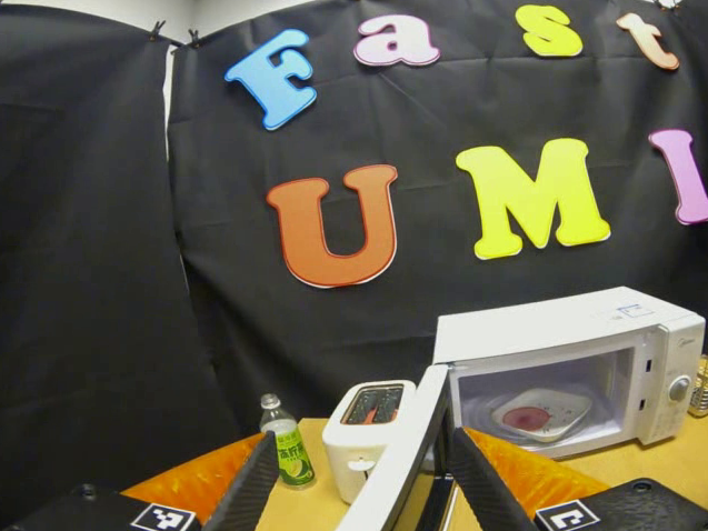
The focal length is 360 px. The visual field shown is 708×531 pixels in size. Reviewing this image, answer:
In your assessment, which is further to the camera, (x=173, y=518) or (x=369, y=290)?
(x=369, y=290)

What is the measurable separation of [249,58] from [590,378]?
114.6cm

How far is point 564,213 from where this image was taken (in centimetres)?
68.6

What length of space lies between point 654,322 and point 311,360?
669 mm

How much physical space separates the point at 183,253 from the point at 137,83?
55.1 centimetres

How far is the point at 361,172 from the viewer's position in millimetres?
756

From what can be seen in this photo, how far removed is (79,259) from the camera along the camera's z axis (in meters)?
0.583

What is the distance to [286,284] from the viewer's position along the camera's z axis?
777mm

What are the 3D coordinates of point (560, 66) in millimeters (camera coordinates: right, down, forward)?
(516, -592, 661)

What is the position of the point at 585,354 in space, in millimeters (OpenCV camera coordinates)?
(285, 124, 360)

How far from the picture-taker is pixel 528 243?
706 mm

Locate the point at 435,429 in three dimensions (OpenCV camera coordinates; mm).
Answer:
(73, 170, 288)

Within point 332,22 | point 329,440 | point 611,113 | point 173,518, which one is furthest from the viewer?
point 332,22

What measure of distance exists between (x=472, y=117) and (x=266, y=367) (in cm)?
82.4

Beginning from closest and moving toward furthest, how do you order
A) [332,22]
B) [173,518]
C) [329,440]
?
[173,518] → [329,440] → [332,22]

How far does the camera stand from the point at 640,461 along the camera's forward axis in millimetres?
300

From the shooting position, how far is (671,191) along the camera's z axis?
586mm

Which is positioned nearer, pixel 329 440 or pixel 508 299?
pixel 329 440

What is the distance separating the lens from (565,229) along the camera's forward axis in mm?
685

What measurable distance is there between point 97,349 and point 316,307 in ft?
1.638

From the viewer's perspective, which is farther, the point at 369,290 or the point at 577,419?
the point at 369,290

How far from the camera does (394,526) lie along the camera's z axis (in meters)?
0.167

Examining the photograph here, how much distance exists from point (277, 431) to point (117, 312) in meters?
0.466
